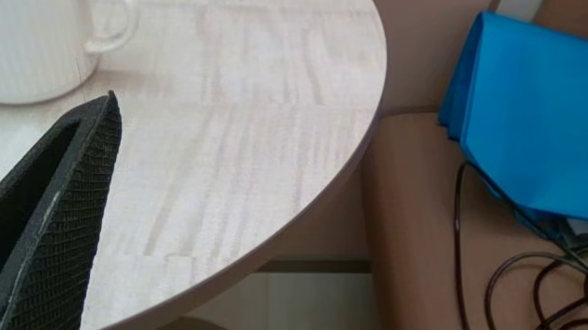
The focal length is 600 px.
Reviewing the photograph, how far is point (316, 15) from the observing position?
0.48 metres

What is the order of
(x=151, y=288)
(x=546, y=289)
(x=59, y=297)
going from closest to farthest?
(x=59, y=297) < (x=151, y=288) < (x=546, y=289)

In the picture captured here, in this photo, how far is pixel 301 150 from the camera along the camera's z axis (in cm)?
37.0

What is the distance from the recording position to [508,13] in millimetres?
787

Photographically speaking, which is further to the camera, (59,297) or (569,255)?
(569,255)

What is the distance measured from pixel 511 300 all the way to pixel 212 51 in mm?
412

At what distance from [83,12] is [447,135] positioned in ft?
1.76

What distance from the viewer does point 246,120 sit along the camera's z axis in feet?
1.29

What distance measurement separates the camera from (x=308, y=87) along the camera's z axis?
0.42 m

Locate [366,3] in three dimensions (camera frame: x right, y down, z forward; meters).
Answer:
(0.061, -0.136, 0.499)

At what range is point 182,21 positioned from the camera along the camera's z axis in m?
0.48

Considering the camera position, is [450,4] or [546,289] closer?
[546,289]

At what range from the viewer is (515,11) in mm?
783

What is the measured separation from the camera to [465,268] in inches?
26.04

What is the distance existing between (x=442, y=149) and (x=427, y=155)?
0.084 feet

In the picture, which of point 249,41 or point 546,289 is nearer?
point 249,41

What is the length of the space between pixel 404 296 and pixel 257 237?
375mm

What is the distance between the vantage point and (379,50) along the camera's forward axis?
447 millimetres

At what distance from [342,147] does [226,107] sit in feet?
0.28

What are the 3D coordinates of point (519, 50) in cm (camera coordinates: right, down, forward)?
(26.7, -13.7, 69.6)

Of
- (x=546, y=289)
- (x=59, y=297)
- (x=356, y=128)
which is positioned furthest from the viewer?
(x=546, y=289)

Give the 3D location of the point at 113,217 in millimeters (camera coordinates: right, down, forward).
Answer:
(-98, 28, 335)

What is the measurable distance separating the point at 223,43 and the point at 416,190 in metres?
0.37
